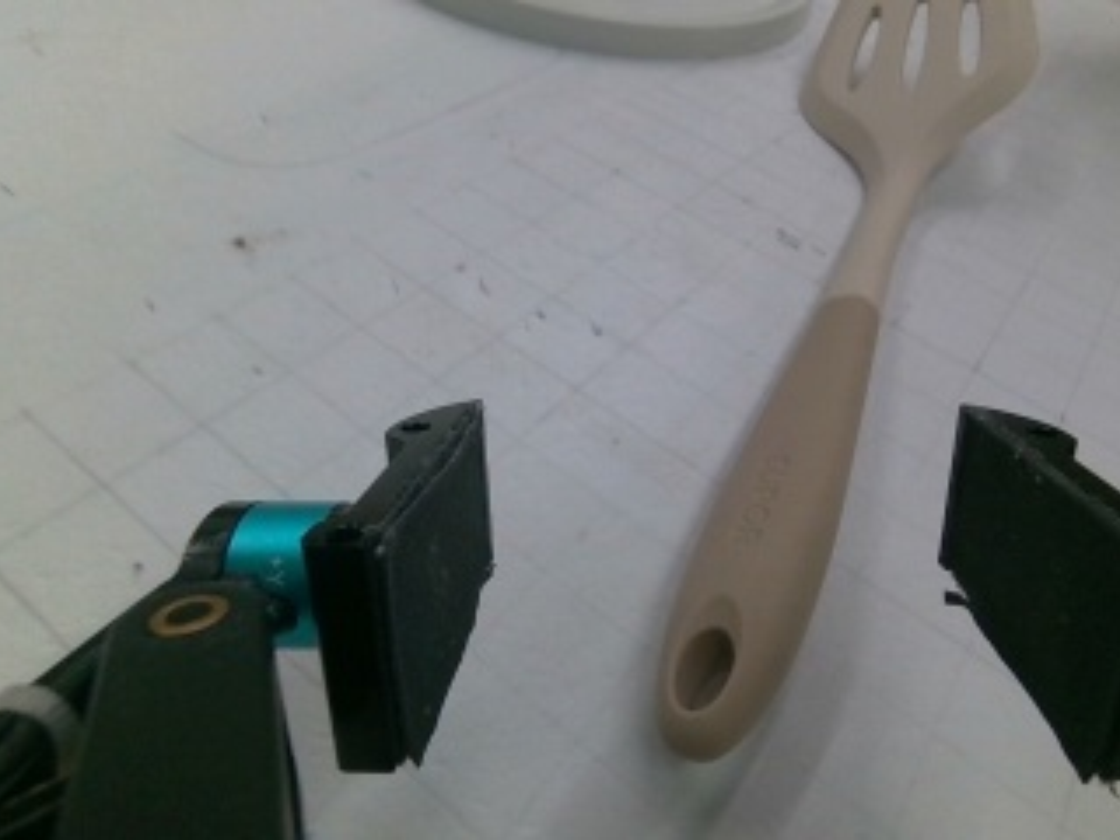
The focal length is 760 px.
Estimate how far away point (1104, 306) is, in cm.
23.2
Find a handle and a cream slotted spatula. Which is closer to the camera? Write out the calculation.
Handle: at (754, 575), depth ≈ 12.9 cm
Cream slotted spatula: at (925, 61), depth ≈ 25.9 cm
Compare the depths: 12.9 < 25.9
Closer to the camera: handle
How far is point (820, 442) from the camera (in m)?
0.15
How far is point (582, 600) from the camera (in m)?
0.14
